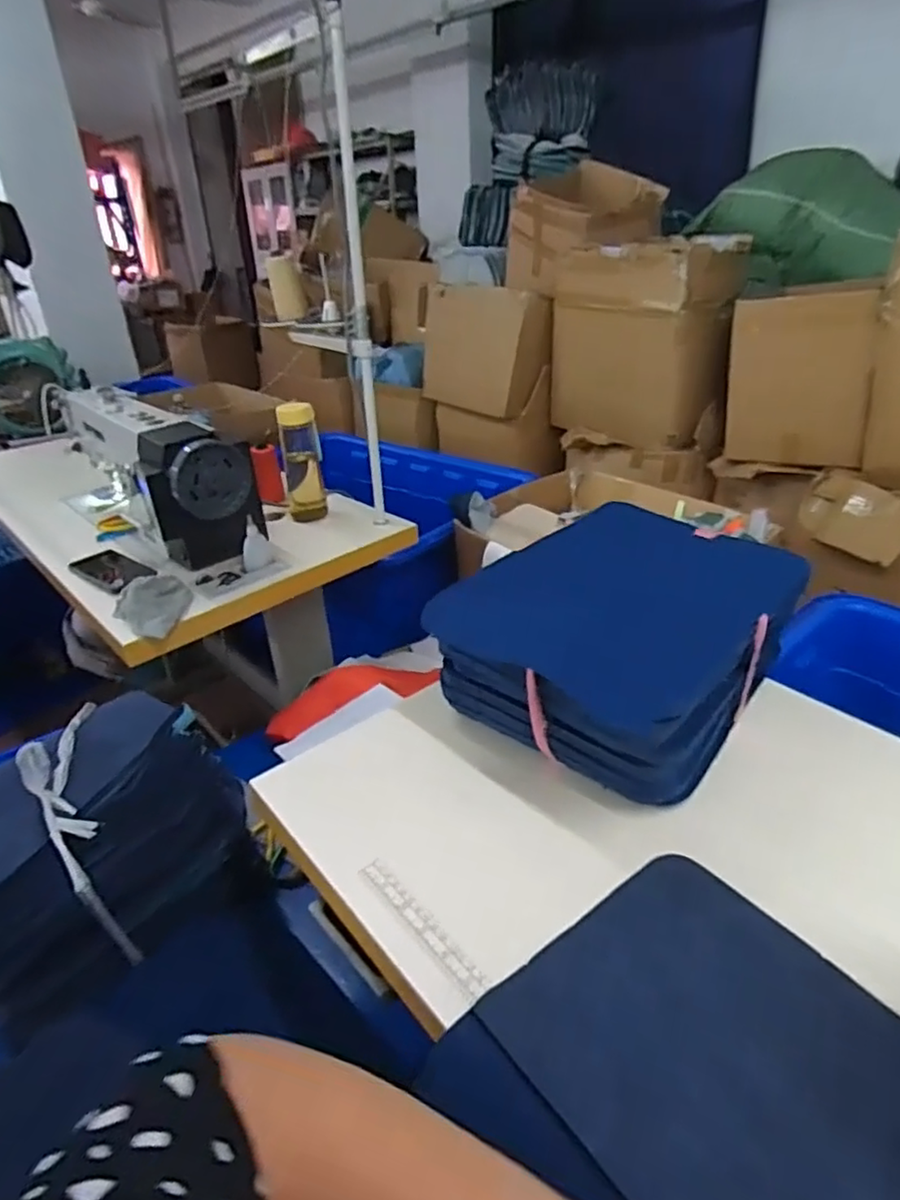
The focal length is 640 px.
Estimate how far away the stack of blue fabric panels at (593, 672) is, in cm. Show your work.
Opposite edges: (425, 605), (717, 754)
Actual size ≈ 35.5 cm
Size in pixels = √((717 − 425)² + (754 − 605)²) = 328 px
Distance from the camera = focal length × actual size / size in pixels = 640 × 35.5 / 328 = 69.3 cm
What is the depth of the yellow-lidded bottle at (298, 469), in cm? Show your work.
Opposite edges: (294, 401), (309, 522)
Actual size ≈ 22.5 cm
Size in pixels = √((309 − 294)² + (522 − 401)²) = 122 px
Distance from the camera = focal length × actual size / size in pixels = 640 × 22.5 / 122 = 118.0 cm
